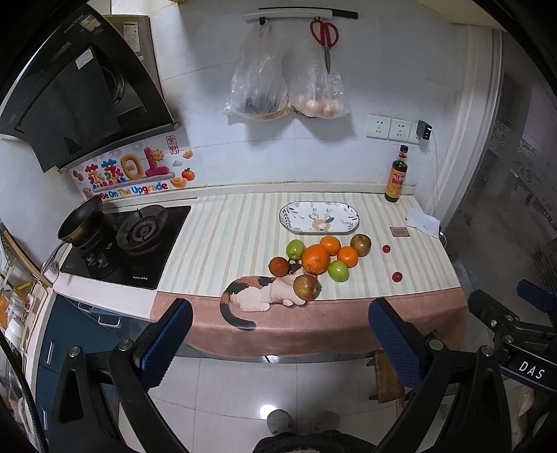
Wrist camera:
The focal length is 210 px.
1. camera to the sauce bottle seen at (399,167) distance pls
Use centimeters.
68.5 cm
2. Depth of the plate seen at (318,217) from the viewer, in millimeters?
743 mm
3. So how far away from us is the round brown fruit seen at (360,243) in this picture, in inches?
23.4 in
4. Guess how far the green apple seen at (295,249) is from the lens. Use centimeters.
60.6 cm
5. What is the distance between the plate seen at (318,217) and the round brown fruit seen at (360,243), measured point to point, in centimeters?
19.9 cm
